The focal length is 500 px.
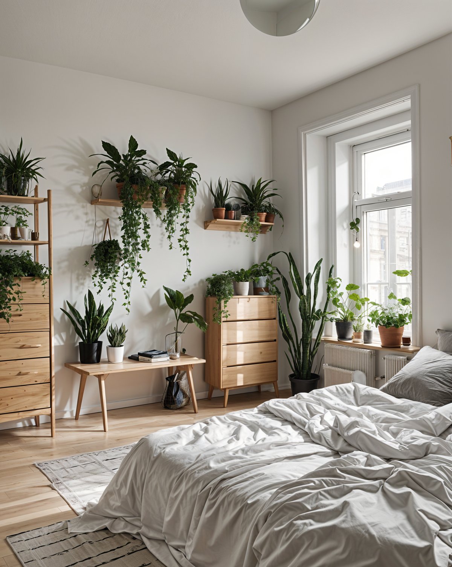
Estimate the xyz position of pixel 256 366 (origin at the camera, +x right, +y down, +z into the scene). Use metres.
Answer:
(0.29, 0.78, 4.75)

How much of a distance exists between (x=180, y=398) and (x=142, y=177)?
1.94 meters

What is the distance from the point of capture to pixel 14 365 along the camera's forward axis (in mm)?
3537

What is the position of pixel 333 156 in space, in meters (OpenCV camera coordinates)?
(1.06, -1.24, 4.89)

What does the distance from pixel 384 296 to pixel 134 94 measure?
2.91 m

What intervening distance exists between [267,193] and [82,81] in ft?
6.90

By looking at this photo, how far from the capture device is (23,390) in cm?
357

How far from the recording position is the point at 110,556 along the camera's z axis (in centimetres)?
208

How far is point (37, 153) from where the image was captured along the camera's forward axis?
13.3 feet

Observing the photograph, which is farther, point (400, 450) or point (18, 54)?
point (18, 54)

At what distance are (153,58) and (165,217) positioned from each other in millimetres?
1319

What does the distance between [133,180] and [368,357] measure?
2.46 m

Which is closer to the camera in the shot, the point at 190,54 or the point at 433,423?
the point at 433,423

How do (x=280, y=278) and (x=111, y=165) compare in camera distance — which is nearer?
(x=111, y=165)

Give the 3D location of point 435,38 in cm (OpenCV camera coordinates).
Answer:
(154, -180, 367)

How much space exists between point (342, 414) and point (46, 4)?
305 centimetres

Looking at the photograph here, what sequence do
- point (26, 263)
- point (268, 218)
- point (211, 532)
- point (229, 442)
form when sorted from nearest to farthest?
1. point (211, 532)
2. point (229, 442)
3. point (26, 263)
4. point (268, 218)

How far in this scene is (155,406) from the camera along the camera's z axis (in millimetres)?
4488

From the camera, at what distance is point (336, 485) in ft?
5.36

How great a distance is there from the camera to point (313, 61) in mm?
4047

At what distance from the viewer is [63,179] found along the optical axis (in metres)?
4.16

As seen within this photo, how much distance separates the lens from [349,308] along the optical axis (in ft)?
15.9

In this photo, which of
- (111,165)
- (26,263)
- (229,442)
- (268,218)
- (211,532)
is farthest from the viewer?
(268,218)
